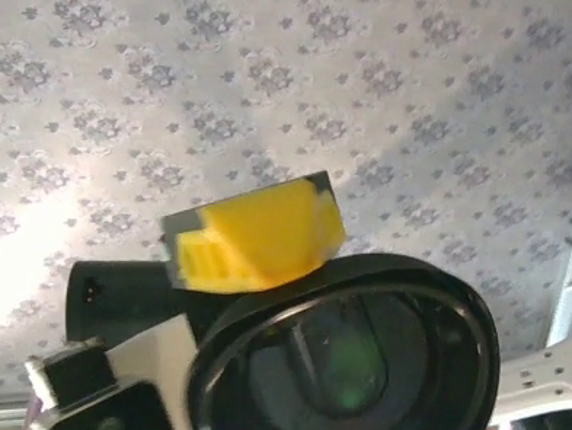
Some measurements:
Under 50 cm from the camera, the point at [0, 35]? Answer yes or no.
No.
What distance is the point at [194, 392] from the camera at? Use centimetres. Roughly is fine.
Approx. 16 cm.
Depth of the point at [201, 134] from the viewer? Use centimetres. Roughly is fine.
Approx. 69 cm.
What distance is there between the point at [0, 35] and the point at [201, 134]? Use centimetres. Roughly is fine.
Approx. 22 cm.
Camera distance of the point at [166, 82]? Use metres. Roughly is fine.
Approx. 0.66 m.
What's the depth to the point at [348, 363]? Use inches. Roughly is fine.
Approx. 7 in.
